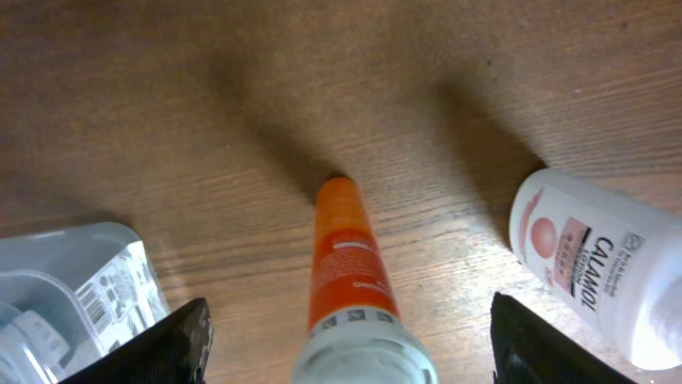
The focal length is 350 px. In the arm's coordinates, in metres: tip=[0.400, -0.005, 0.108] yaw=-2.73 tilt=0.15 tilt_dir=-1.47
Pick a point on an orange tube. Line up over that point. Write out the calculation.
Orange tube: pixel (352, 284)
Where the gripper would land: (337, 317)
Offset right in the image ≈ 0.004 m
Offset up in the image ≈ 0.009 m
Image right, in the arm's axes = (cos(yaw), sin(yaw)) = (cos(-2.73), sin(-2.73)) = (-0.916, -0.400)
Image up, in the arm's axes = (-sin(yaw), cos(yaw)) = (0.400, -0.916)
Move = offset right × image right + offset up × image up = 0.004 × (-0.916, -0.400) + 0.009 × (0.400, -0.916) = (0.000, -0.010) m
Target = tip + move = (0.400, -0.005) + (0.000, -0.010) = (0.400, -0.015) m
Length of the move = √(0.000² + (-0.010)²) = 0.010 m
Lined up before moving (within 0.02 m)? 0.010 < 0.02, so yes
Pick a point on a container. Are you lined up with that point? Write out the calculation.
Container: pixel (598, 243)
Where the gripper would land: (337, 317)
Offset right in the image ≈ 0.112 m
Offset up in the image ≈ -0.001 m
Image right, in the arm's axes = (cos(yaw), sin(yaw)) = (cos(-2.73), sin(-2.73)) = (-0.916, -0.400)
Image up, in the arm's axes = (-sin(yaw), cos(yaw)) = (0.400, -0.916)
Move = offset right × image right + offset up × image up = 0.112 × (-0.916, -0.400) + (-0.001) × (0.400, -0.916) = (-0.103, -0.044) m
Target = tip + move = (0.400, -0.005) + (-0.103, -0.044) = (0.297, -0.049) m
Length of the move = √((-0.103)² + (-0.044)²) = 0.112 m
Lined up (within 0.02 m)? 0.112 ≥ 0.02, so no
